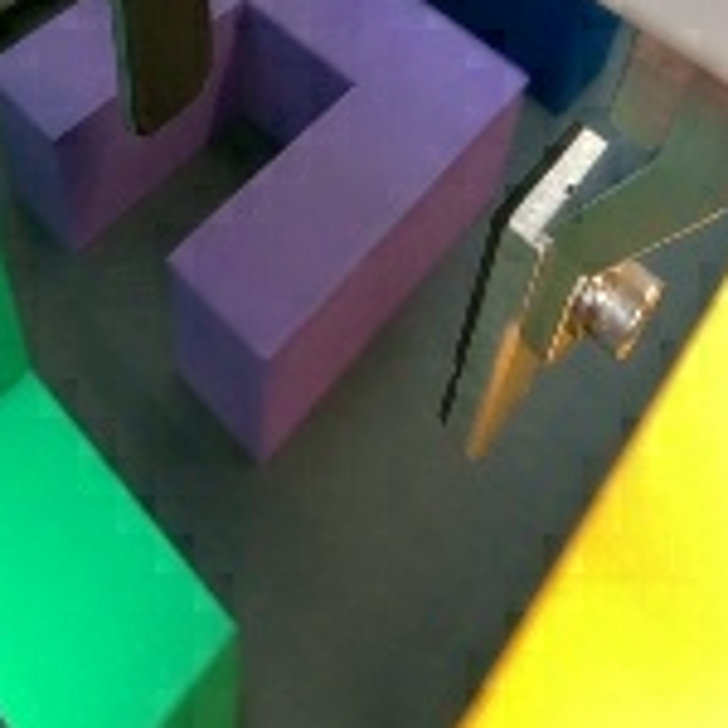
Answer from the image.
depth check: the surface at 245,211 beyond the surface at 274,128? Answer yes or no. no
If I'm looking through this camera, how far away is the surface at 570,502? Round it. ~18 cm
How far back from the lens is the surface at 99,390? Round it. ~18 cm
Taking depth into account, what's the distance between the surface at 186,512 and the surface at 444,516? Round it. ~6 cm
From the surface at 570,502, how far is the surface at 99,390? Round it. ~11 cm
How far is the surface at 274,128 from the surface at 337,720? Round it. ~13 cm
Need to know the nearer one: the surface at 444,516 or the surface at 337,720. the surface at 337,720
